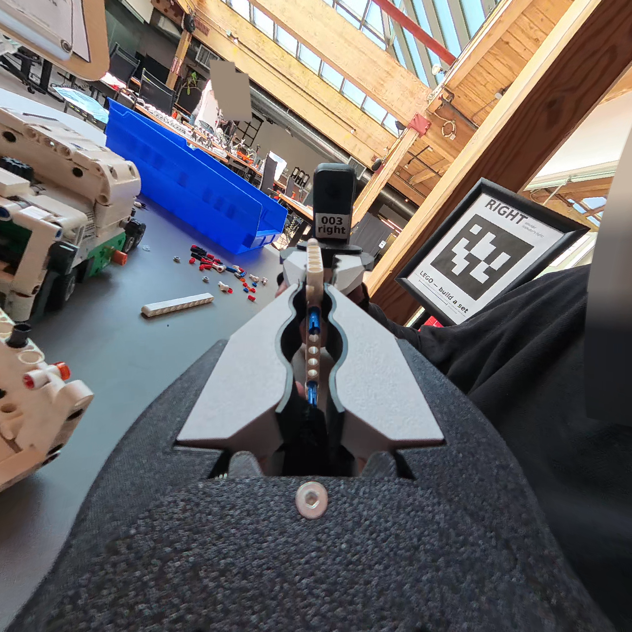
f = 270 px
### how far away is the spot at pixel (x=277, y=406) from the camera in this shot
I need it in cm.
7.2 centimetres

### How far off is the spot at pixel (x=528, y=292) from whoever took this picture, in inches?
13.2 inches

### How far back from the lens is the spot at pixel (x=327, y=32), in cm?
428.1 centimetres

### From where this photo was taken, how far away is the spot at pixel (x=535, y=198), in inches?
129.0 inches

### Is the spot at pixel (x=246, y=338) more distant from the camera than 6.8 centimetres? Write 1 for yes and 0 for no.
1

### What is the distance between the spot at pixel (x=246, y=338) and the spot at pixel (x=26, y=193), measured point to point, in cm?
15.0 centimetres

